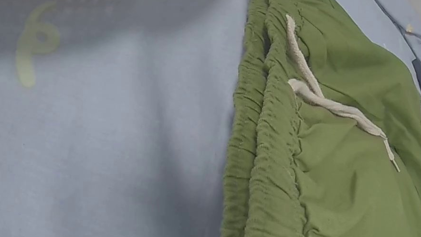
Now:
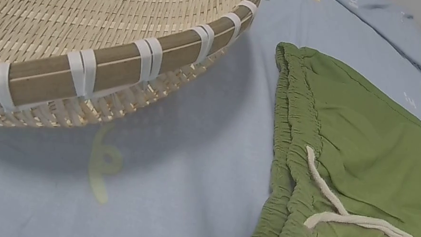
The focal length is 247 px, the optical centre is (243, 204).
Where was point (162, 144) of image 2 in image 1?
[112, 26]
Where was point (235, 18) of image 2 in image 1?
out of view
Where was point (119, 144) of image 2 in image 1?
[58, 23]
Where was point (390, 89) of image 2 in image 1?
[370, 36]
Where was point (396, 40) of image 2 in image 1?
out of view
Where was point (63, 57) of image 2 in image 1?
moved
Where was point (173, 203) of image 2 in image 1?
[119, 91]
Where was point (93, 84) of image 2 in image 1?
out of view
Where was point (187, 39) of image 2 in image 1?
out of view
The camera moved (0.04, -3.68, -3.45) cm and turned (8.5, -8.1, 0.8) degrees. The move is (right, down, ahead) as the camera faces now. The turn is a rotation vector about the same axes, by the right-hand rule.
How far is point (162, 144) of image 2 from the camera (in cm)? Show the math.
Same point in image 1: (112, 26)
Lens distortion: too large to triangulate
Estimated depth ≈ 16.3 cm
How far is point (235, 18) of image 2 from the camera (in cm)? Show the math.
Same point in image 1: out of view, so can't triangulate
Estimated depth ≈ 10.9 cm
